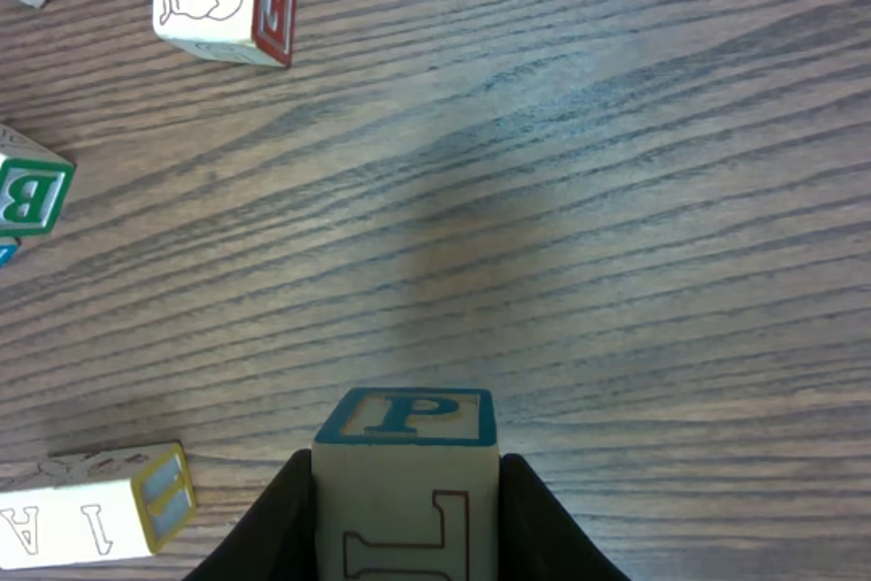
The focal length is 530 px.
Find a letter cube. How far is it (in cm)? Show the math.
Pixel: (405, 460)
Edges: (315, 484), (497, 484)
Size in pixels = 497 - 315 = 182 px
True size ≈ 2.8 cm
Depth = focal length × true size / size in pixels = 530 × 2.8 / 182 = 8.2 cm
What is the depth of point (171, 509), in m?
0.19
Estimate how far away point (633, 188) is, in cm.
16.9
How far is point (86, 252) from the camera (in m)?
0.20
